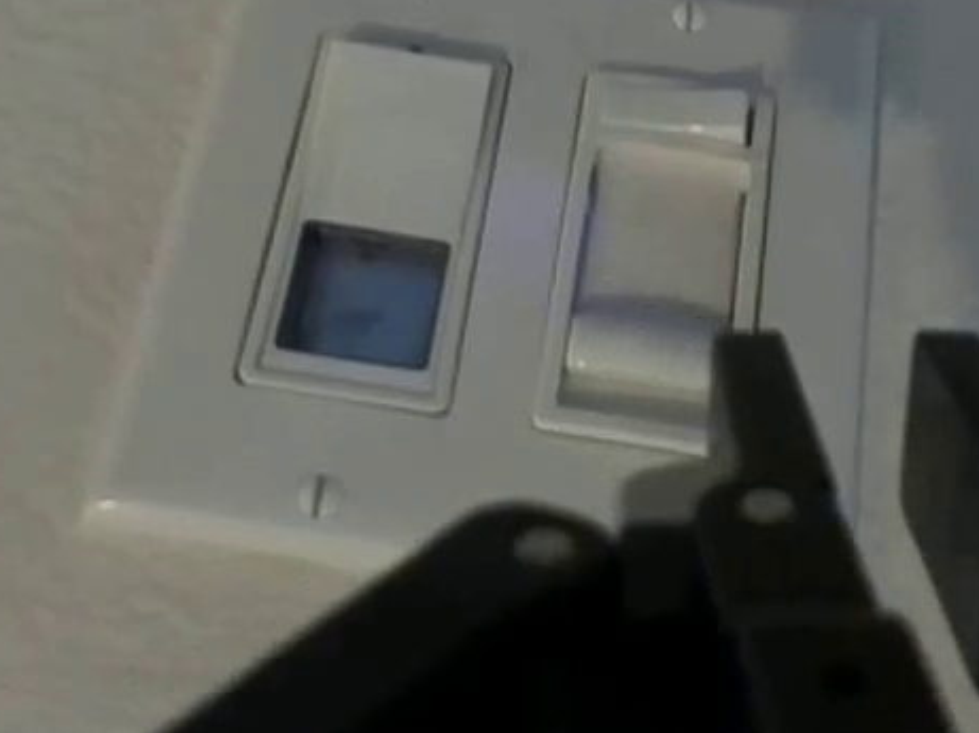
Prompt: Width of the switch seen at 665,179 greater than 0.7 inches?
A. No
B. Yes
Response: B

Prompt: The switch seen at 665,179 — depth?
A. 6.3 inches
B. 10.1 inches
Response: B

